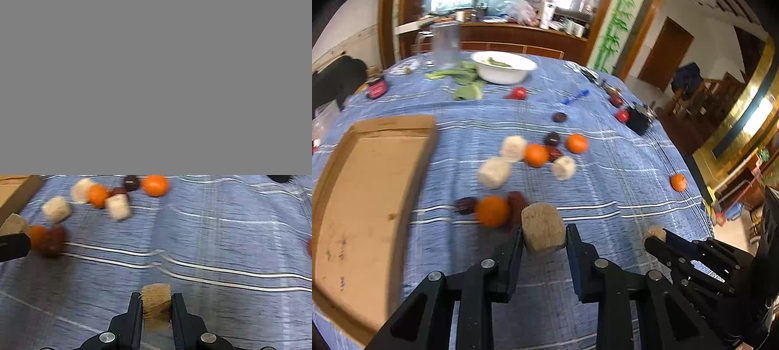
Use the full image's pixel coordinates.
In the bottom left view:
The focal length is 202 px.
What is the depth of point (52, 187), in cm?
31.0
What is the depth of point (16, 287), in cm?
19.5
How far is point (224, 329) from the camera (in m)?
0.15
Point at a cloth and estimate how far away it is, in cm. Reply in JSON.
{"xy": [223, 223], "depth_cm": 22.5}
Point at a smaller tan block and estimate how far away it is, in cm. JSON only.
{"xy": [156, 306], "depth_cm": 11.0}
